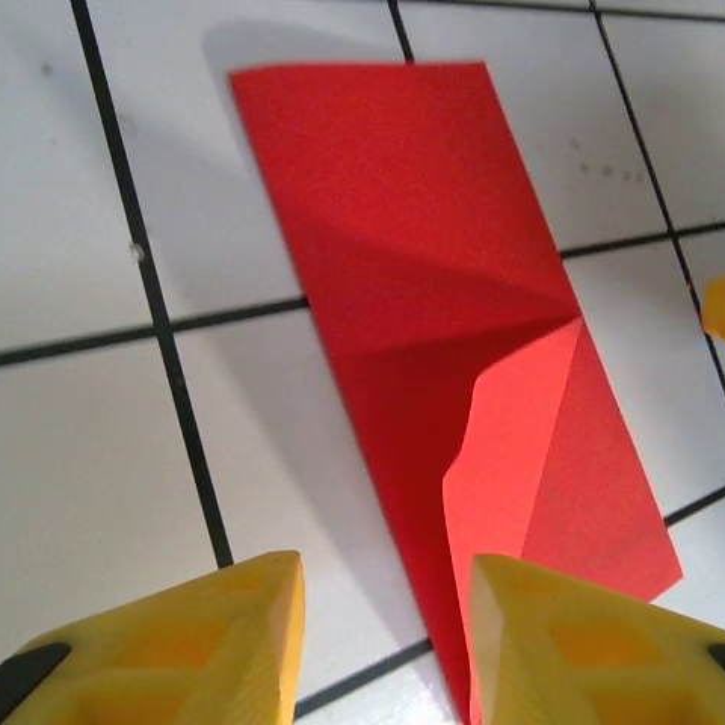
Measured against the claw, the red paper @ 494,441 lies right.
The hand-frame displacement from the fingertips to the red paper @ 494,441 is 35 mm right, 31 mm down and 86 mm forward.
